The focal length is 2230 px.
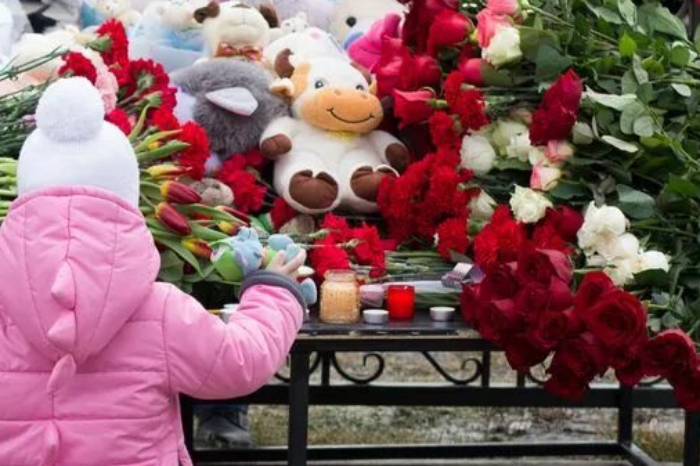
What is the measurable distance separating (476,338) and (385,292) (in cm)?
22

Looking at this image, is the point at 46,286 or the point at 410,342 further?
the point at 410,342

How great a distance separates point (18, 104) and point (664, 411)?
10.4 feet

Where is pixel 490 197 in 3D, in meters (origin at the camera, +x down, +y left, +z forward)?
(-0.07, -0.29, 4.67)

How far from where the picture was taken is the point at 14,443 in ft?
11.9

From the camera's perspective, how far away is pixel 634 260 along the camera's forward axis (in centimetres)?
440

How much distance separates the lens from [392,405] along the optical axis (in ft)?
21.5

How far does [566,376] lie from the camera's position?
435 cm

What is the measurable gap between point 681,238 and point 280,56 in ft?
3.79

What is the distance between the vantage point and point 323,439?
6.66 meters

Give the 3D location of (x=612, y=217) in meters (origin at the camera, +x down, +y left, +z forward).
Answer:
(-0.03, -0.52, 4.41)

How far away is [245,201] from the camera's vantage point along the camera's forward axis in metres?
4.94

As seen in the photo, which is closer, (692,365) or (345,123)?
(692,365)

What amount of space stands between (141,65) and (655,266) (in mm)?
1246

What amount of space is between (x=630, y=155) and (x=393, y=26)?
3.01ft

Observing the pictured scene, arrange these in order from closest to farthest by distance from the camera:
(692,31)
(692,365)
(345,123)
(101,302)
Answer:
(101,302)
(692,365)
(345,123)
(692,31)

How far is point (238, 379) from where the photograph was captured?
3671 mm

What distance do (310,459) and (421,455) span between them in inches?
12.5

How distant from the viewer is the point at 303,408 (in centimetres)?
443

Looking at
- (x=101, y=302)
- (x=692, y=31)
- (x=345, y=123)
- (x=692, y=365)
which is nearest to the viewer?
(x=101, y=302)

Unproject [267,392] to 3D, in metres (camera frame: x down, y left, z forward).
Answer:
(0.41, 0.21, 5.71)

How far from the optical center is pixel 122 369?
3621 mm

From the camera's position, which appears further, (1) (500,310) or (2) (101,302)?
(1) (500,310)
